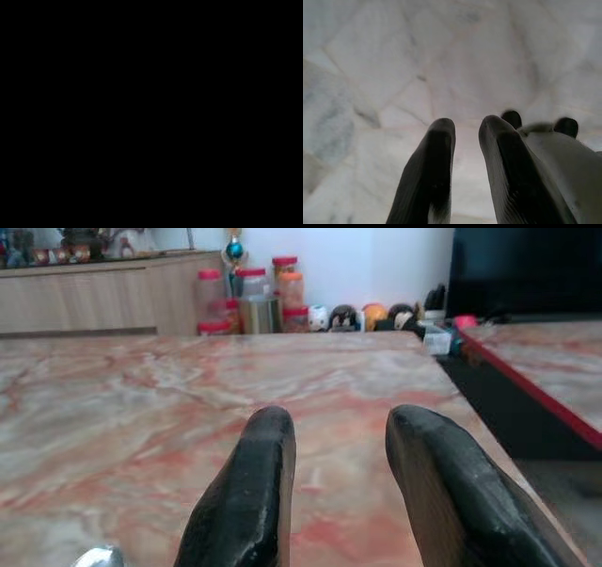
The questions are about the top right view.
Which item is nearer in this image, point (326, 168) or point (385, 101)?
point (385, 101)

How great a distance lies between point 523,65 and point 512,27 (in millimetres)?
128

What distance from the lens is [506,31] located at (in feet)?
2.016

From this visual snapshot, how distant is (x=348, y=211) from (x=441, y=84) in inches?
25.53

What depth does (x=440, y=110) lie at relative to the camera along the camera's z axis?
0.660 m

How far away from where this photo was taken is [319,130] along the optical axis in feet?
2.501

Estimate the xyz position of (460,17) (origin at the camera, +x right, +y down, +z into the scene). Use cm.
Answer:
(2.4, -31.5, 62.8)

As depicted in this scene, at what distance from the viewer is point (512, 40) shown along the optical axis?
614mm

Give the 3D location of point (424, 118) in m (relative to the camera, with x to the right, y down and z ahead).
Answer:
(-0.102, 0.019, 0.669)

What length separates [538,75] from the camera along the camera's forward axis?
2.007 ft

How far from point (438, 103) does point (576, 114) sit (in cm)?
44.8

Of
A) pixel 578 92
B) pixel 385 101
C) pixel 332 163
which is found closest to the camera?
pixel 578 92

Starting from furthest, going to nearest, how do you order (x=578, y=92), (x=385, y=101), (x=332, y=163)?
(x=332, y=163)
(x=385, y=101)
(x=578, y=92)

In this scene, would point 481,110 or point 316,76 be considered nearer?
point 481,110

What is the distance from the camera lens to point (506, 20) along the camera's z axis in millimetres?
612

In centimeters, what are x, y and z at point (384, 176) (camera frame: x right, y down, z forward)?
(-25.8, 24.4, 71.9)

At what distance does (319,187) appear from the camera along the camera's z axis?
31.24 inches

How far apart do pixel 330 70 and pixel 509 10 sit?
742mm

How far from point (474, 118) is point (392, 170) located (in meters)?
0.358

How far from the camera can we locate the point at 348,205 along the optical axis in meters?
0.779

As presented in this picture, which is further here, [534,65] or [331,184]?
[331,184]

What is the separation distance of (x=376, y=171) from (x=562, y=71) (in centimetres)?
73.8
